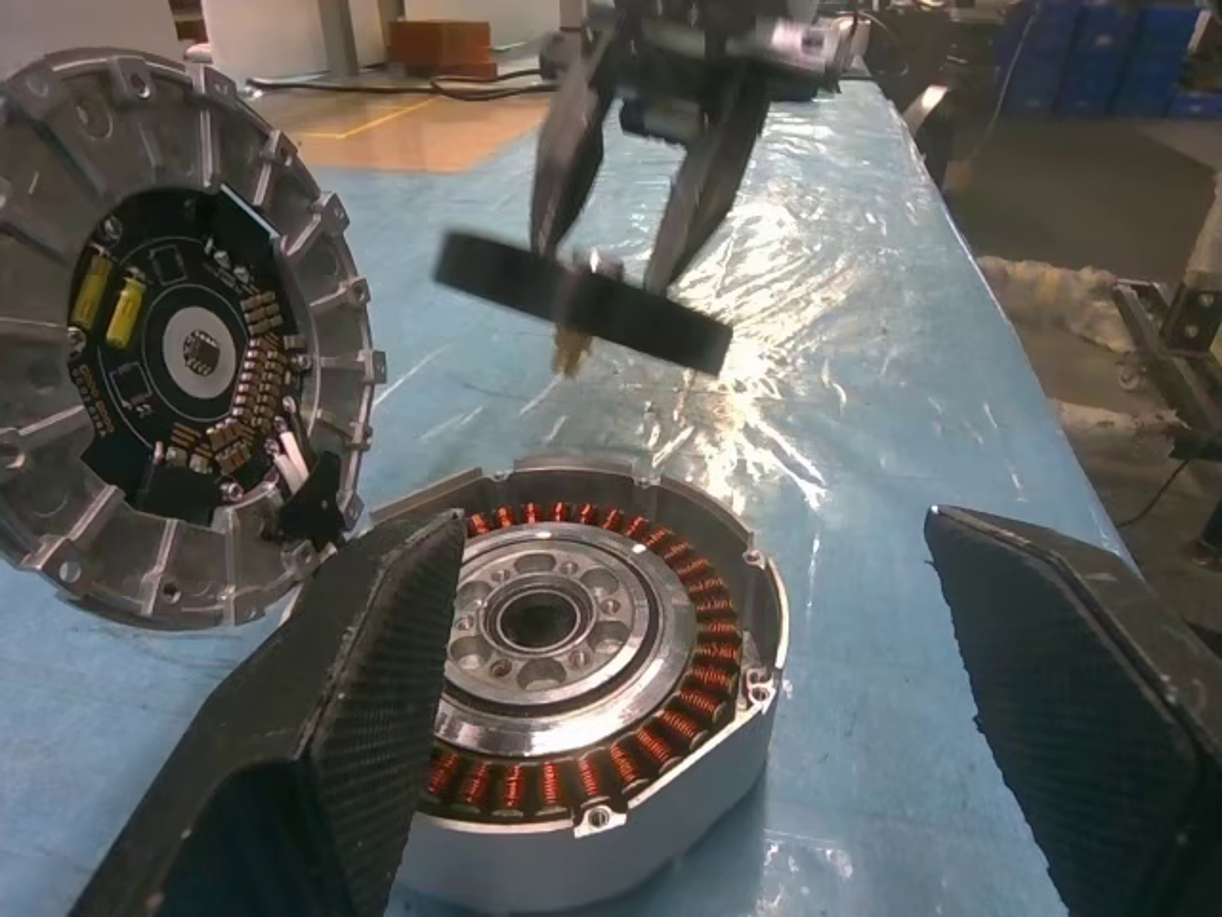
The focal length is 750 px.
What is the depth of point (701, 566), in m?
0.154
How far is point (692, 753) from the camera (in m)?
0.121
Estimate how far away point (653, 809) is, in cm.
11.1
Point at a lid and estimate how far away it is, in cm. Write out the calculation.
Position in the image: (193, 367)
Opposite edges: (192, 69), (192, 625)
Span in the image = 625 - 69 = 556 px
Physical span: about 8.8 cm
Distance = focal length * physical span / span in the image = 750 * 8.8 / 556 = 11.9 cm
